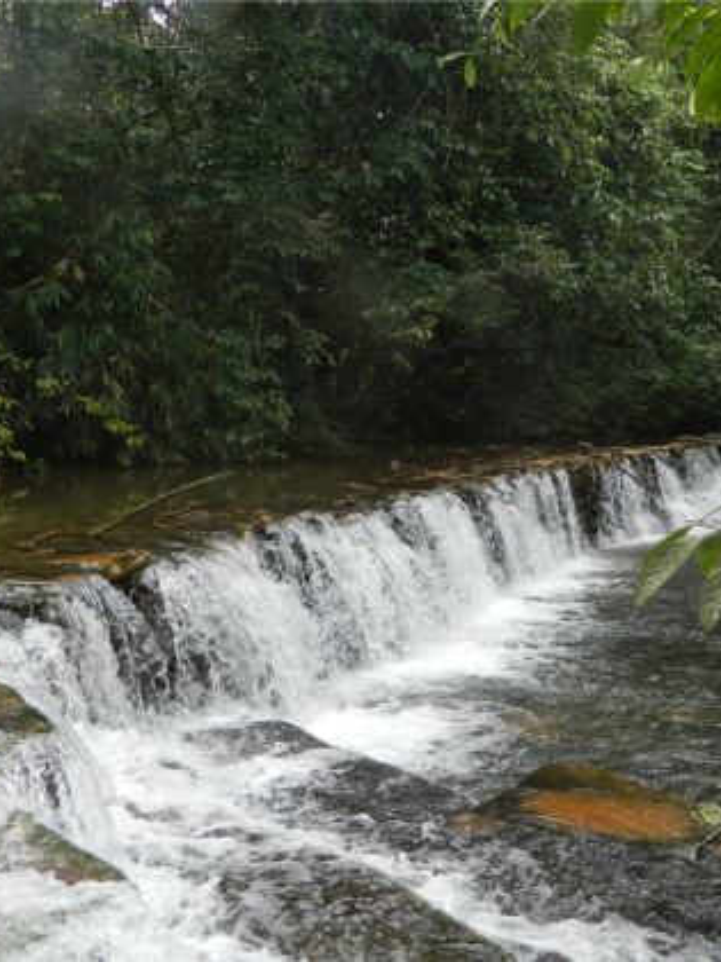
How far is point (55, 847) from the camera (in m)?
3.240
